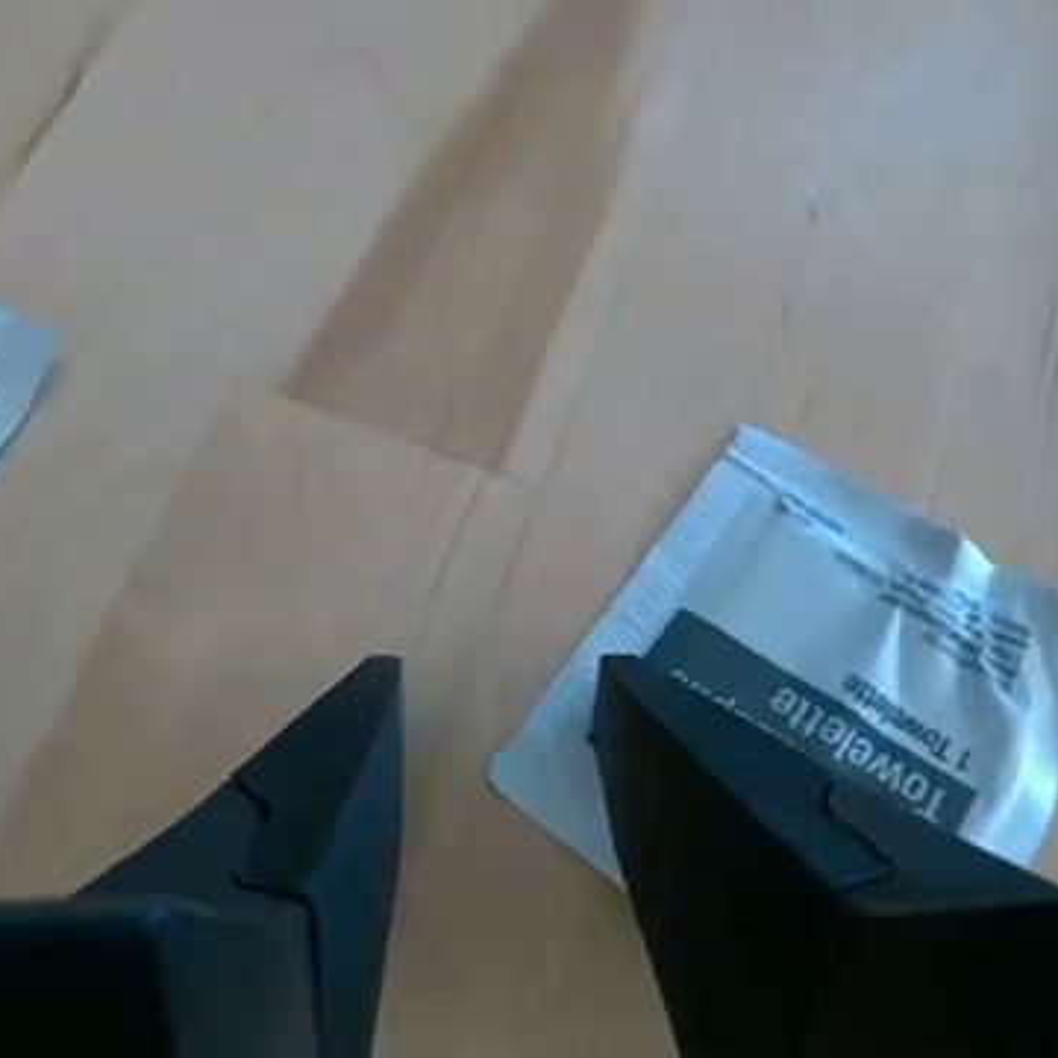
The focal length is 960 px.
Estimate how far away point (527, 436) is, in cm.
9.5
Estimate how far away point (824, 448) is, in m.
0.094
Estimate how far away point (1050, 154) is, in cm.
10.7
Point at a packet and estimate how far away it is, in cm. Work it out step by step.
Location: (812, 603)
Opposite edges: (607, 611), (1037, 841)
Size in pixels = √((1037 - 607)² + (841 - 611)²) = 488 px
Real size ≈ 4.3 cm
Distance = focal length · real size / size in pixels = 960 · 4.3 / 488 = 8.5 cm
